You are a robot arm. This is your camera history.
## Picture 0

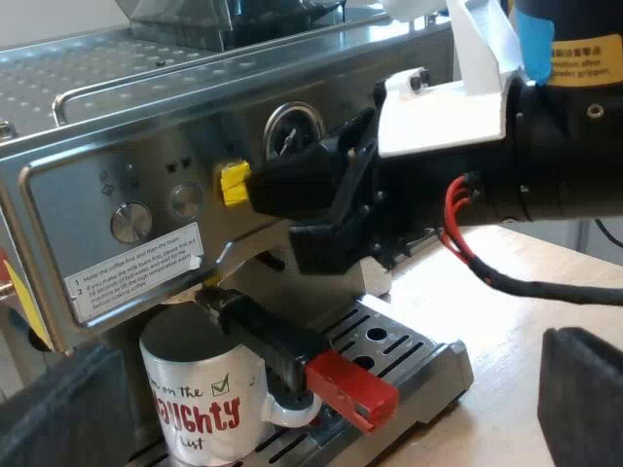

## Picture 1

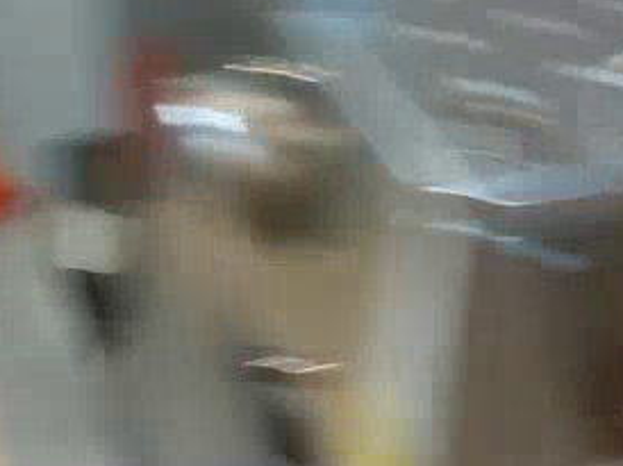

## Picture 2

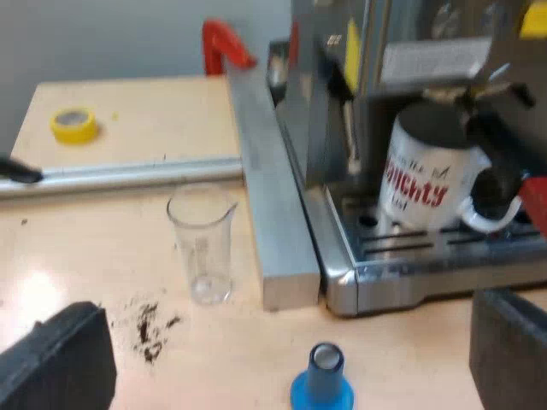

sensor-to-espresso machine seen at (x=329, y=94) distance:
46.2 centimeters
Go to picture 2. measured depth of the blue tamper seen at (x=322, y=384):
37.6 centimeters
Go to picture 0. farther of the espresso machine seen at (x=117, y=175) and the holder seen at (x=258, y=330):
the holder
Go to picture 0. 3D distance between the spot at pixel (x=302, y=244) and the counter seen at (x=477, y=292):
49.6 centimeters
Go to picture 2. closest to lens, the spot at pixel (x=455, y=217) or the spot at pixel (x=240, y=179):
the spot at pixel (x=455, y=217)
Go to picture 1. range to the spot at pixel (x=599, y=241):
21.2 centimeters
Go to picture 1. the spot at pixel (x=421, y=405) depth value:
22.3 centimeters
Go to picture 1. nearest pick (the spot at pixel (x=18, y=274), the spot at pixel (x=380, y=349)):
the spot at pixel (x=380, y=349)
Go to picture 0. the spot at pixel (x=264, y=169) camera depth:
30.4 centimeters
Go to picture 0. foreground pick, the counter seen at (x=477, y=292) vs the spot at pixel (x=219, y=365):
the spot at pixel (x=219, y=365)
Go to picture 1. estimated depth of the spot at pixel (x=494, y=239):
20.3 centimeters
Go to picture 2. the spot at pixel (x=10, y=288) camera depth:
49.8 centimeters
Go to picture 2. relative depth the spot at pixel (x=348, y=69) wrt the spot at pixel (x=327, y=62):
-9.2 centimeters
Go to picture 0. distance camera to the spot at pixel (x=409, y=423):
47.9 centimeters
